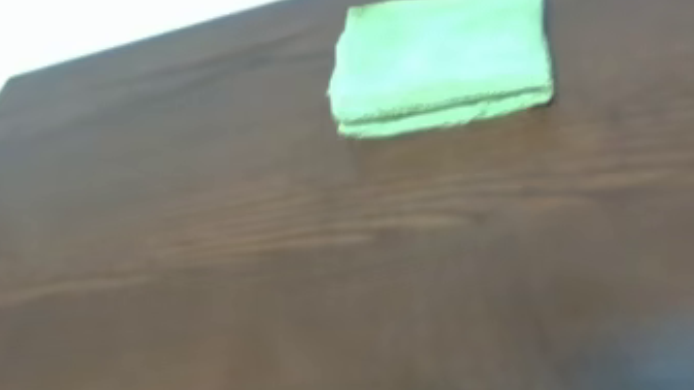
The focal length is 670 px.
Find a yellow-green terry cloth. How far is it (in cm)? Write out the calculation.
Location: (440, 56)
Edge pixels: (332, 82), (544, 36)
Size in pixels = sqrt((544 - 332)^2 + (82 - 36)^2) = 217 px
Actual size ≈ 15.3 cm
Depth = focal length * actual size / size in pixels = 670 * 15.3 / 217 = 47.2 cm
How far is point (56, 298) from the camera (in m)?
0.488
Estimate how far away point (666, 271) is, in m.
0.344
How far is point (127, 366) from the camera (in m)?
0.424
